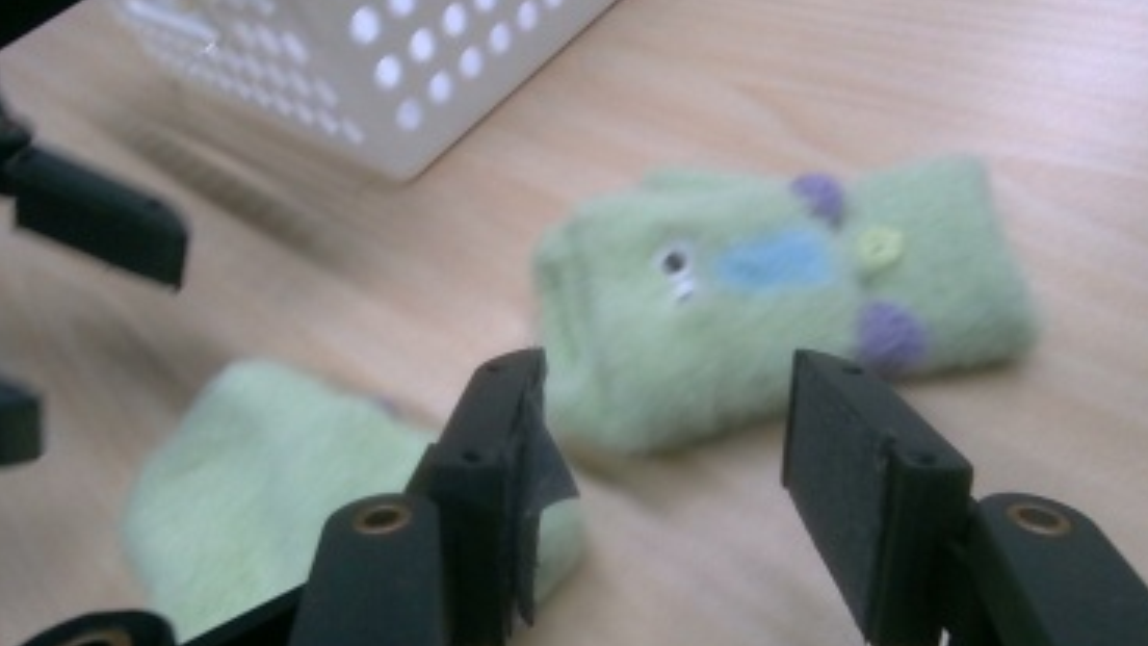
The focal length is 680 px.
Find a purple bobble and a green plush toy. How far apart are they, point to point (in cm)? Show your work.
Purple bobble: at (893, 335), depth ~ 14.0 cm
Green plush toy: at (712, 269), depth ~ 15.2 cm
Gap across the image ~ 3.9 cm
Depth gap = 15.2 - 14.0 = 1.2 cm
Total distance = sqrt(gap across the image**2 + depth gap**2) = sqrt(3.9**2 + 1.2**2) = 4.1 cm
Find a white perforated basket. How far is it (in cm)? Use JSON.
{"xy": [379, 63], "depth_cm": 20.4}
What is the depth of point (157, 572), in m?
0.148
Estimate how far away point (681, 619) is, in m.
0.134
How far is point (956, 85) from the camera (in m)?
0.205
